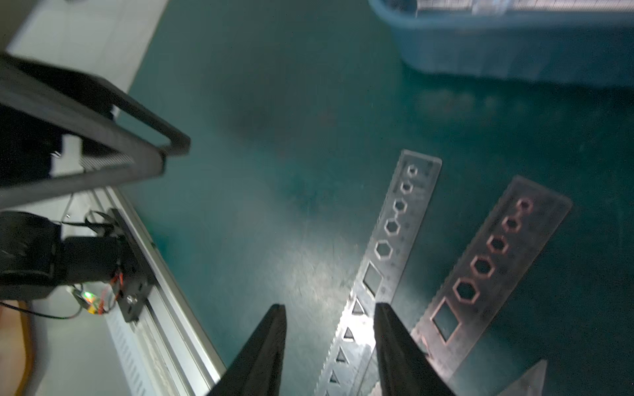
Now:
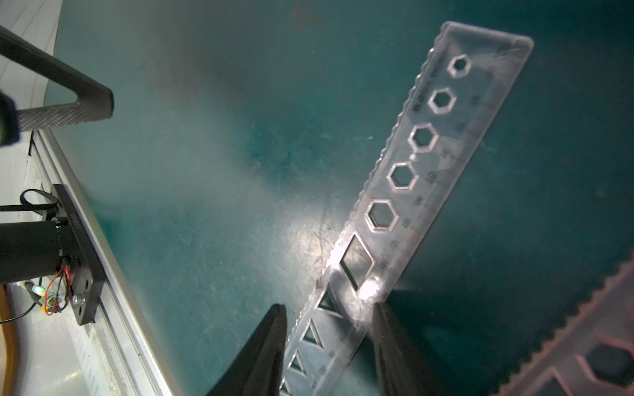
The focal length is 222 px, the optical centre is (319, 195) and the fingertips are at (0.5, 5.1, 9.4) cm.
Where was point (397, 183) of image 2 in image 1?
[390, 231]
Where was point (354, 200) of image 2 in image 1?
[366, 238]
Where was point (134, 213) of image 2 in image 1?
[191, 231]
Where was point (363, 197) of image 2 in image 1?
[372, 239]
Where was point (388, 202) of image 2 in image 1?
[386, 241]
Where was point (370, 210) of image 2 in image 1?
[377, 247]
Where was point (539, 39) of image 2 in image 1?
[445, 158]
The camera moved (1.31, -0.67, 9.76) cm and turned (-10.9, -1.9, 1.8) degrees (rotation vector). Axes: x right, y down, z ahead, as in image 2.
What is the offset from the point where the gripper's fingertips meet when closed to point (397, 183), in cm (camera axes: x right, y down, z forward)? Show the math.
In image 1: (390, 231)
Lens distortion: small
With the camera's turn undone = (390, 231) rotated by (10.9, 1.9, -1.8) degrees = (398, 186)
Parallax in y = 186 - 183 = 3 px, too small to triangulate
Depth by eye ≈ 10.0 cm
Right of the camera = (x - centre x) * depth / focal length = (397 - 319) * 10.0 / 222 = 3.5 cm
Down from the camera = (y - centre y) * depth / focal length = (183 - 195) * 10.0 / 222 = -0.5 cm
Offset = (right, down, depth) - fingertips = (3.5, -0.5, 10.0) - (0.5, 5.1, 9.4) = (3.0, -5.6, 0.6) cm
Between the fingers? no
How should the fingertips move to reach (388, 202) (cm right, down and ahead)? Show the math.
In image 1: (386, 241)
Lens distortion: small
With the camera's turn undone = (386, 241) rotated by (10.9, 1.9, -1.8) degrees = (393, 196)
Parallax in y = 196 - 202 = -6 px, too small to triangulate
Depth by eye ≈ 10.1 cm
Right of the camera = (x - centre x) * depth / focal length = (388 - 319) * 10.1 / 222 = 3.1 cm
Down from the camera = (y - centre y) * depth / focal length = (202 - 195) * 10.1 / 222 = 0.3 cm
Offset = (right, down, depth) - fingertips = (3.1, 0.3, 10.1) - (0.5, 5.1, 9.4) = (2.6, -4.8, 0.7) cm
Between the fingers? no
